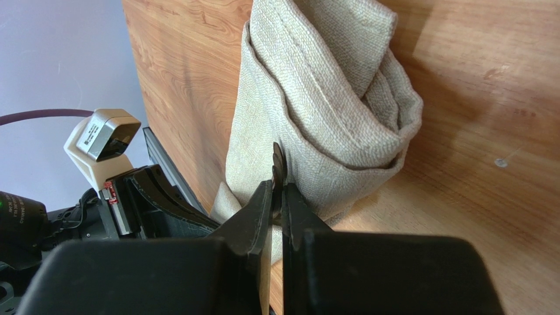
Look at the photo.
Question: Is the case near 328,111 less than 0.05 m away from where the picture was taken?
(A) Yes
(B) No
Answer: B

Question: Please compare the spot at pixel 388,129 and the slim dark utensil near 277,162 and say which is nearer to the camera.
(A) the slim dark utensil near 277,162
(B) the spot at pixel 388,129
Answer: B

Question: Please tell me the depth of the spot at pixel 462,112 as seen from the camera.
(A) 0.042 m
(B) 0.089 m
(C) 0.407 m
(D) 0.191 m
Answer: B

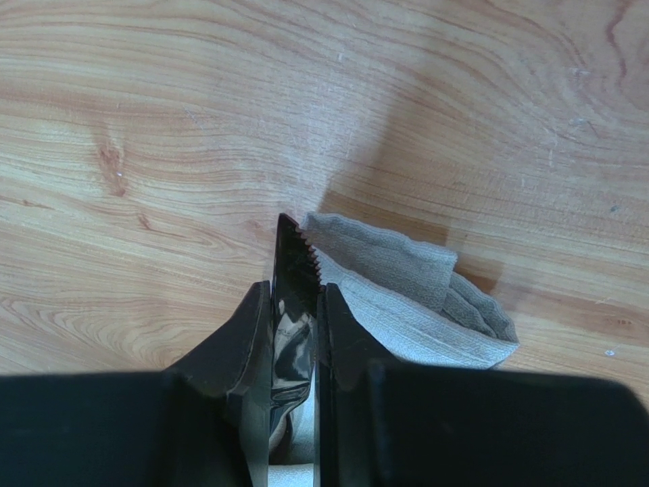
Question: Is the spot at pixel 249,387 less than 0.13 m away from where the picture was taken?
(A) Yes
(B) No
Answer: A

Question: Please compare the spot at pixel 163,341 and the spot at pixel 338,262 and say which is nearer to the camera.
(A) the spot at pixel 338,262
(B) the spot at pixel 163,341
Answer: A

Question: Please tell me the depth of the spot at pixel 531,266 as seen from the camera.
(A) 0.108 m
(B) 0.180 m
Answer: B

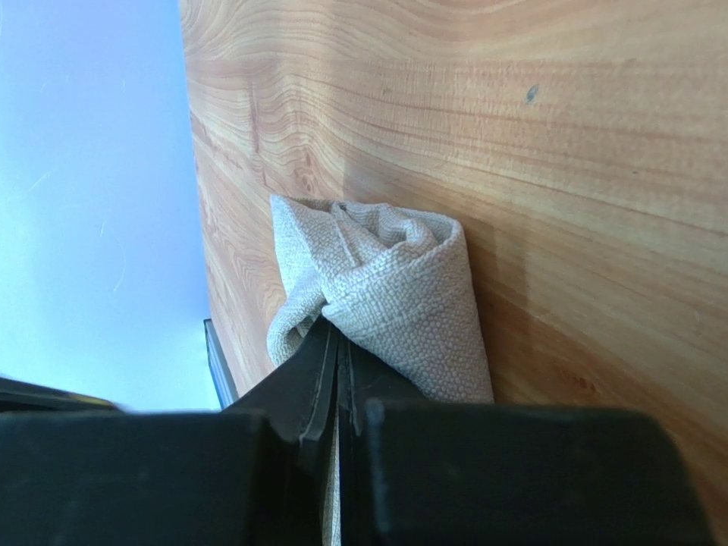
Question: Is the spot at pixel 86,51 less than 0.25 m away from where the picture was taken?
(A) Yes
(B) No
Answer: B

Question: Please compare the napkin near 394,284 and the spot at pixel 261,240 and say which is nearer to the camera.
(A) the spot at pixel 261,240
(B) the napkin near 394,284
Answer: B

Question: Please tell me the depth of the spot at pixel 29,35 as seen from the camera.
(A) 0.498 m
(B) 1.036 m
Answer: A

